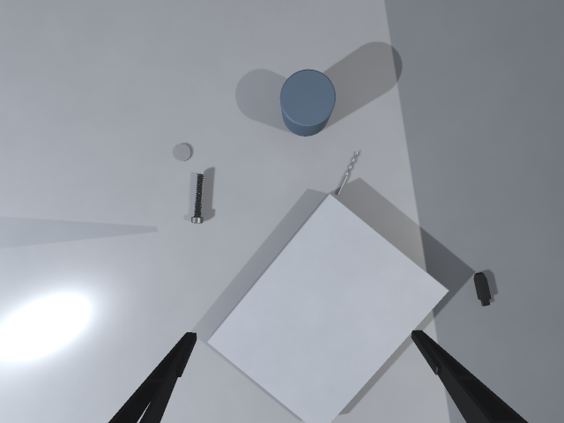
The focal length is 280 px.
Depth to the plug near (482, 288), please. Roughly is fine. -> ~29 centimeters.
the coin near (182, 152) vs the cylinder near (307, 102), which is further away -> The coin.
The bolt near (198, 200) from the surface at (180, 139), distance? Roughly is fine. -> ~7 centimeters.
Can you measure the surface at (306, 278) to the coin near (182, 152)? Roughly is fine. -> ~19 centimeters.
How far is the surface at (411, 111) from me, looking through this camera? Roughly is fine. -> ~29 centimeters.
